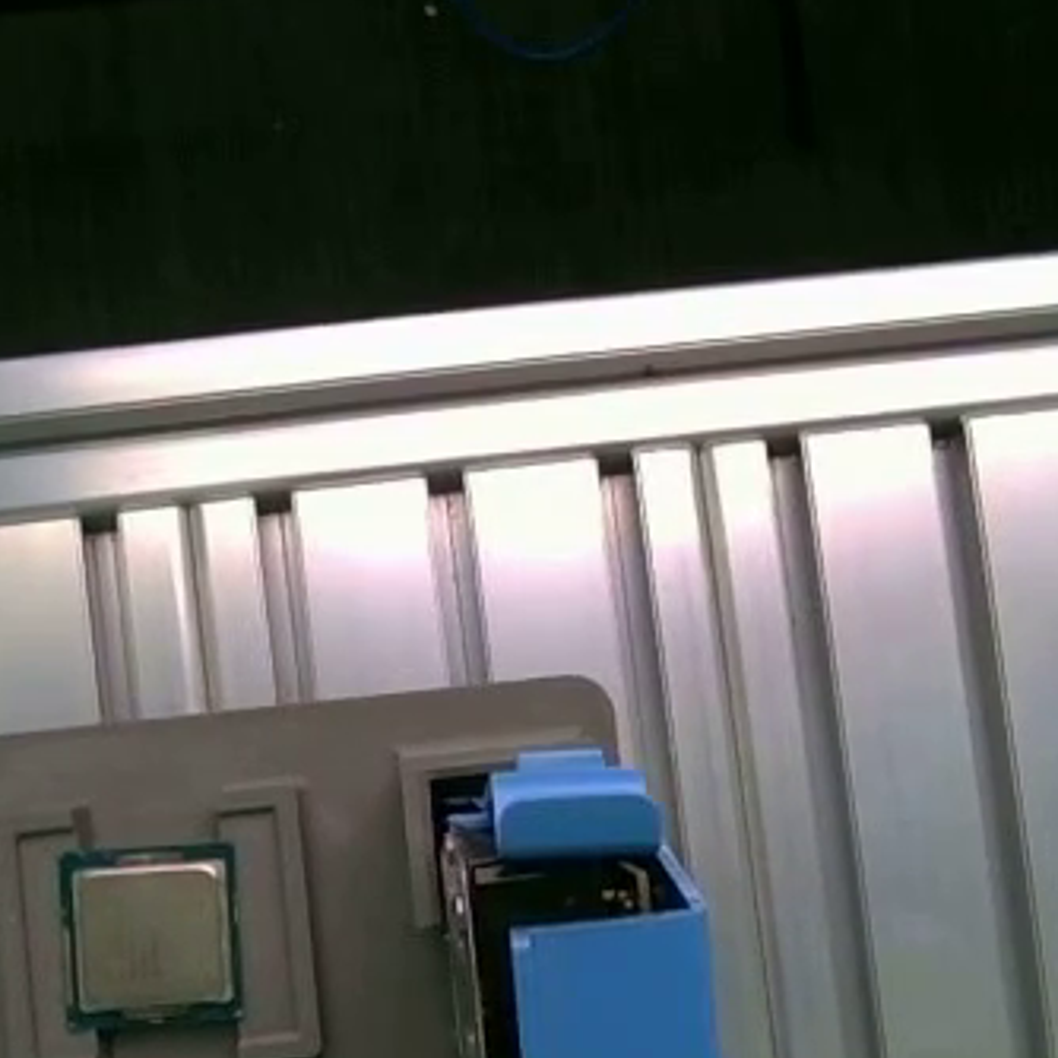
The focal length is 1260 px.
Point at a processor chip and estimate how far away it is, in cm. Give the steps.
Location: (150, 917)
Opposite edges: (145, 849), (155, 1022)
Size in pixels = √((155 − 145)² + (1022 − 849)²) = 173 px
Actual size ≈ 3.6 cm
Distance from the camera = focal length × actual size / size in pixels = 1260 × 3.6 / 173 = 26.2 cm
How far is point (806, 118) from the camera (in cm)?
112.9
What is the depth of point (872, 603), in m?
0.292
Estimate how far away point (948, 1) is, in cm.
114.4
